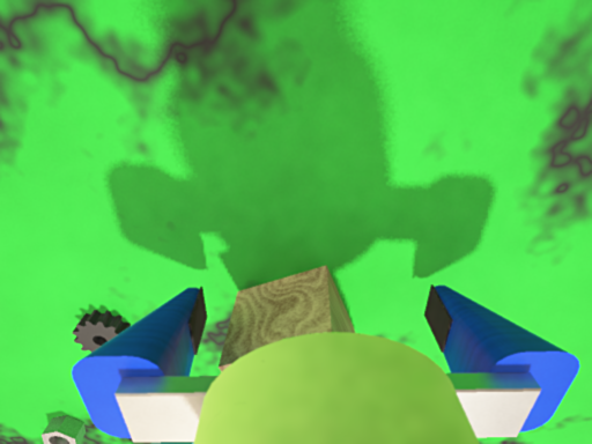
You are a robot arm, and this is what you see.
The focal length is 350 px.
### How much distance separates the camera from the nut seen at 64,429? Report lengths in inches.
8.2

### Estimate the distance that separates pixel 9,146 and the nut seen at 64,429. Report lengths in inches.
6.8

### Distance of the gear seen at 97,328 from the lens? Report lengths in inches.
6.5

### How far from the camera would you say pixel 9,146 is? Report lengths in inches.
5.1

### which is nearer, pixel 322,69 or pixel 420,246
pixel 322,69

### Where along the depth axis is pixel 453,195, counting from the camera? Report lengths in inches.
5.3

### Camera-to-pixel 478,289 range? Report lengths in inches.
6.2

